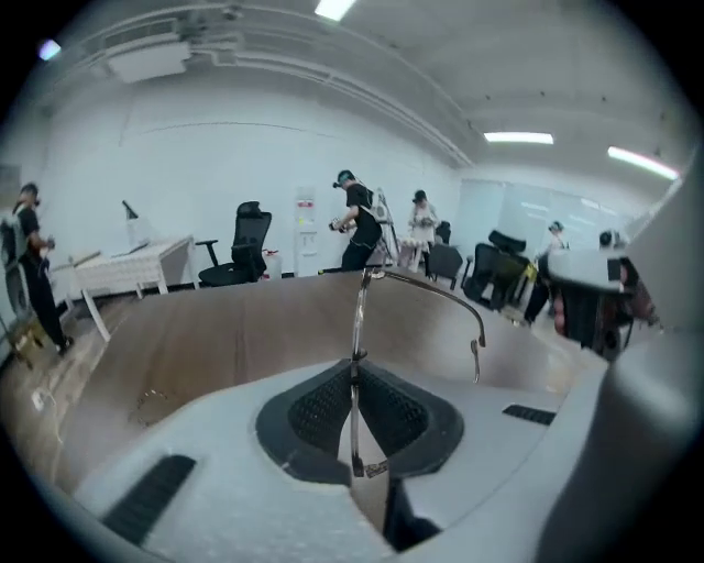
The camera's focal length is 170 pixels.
The depth of the spot at pixel [279, 301] is 0.5 meters.
Between the spot at pixel [286, 154] and the spot at pixel [455, 147], the nearer to the camera turns out to be the spot at pixel [286, 154].
The distance between the lens and the spot at pixel [443, 316] is 0.5 meters.
Checking the spot at pixel [397, 320] against the spot at pixel [345, 180], the farther from the camera turns out to be the spot at pixel [345, 180].
From where the picture was taken, the spot at pixel [283, 150] is about 1.8 meters away.
The spot at pixel [443, 316] and the spot at pixel [345, 180] are 1.7 meters apart.
